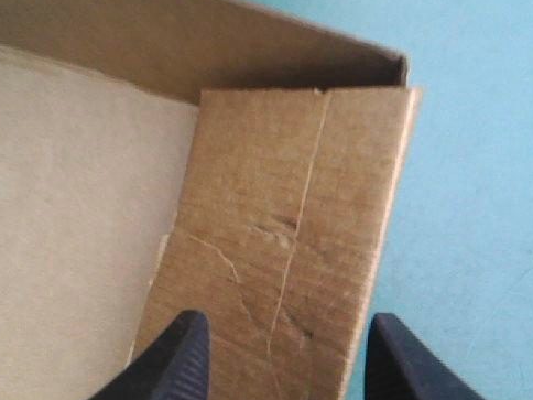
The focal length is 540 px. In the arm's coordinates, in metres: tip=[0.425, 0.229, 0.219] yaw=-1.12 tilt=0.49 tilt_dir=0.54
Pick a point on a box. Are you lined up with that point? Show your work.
Box: at (155, 146)
Where the gripper would land: (291, 331)
Error right in the picture: about -0.067 m
Error up in the picture: about 0.076 m
Picture right, in the arm's axes = (cos(yaw), sin(yaw)) = (cos(-1.12), sin(-1.12)) = (0.436, -0.900)
Picture up, in the arm's axes = (-sin(yaw), cos(yaw)) = (0.900, 0.436)
Move = error right * picture right + error up * picture up = -0.067 * (0.436, -0.900) + 0.076 * (0.900, 0.436) = (0.039, 0.093) m
Goal = tip + move = (0.425, 0.229) + (0.039, 0.093) = (0.464, 0.322) m
Distance to move = sqrt(0.039^2 + 0.093^2) = 0.101 m
Lined up (within 0.02 m)? 0.101 >= 0.02, so no
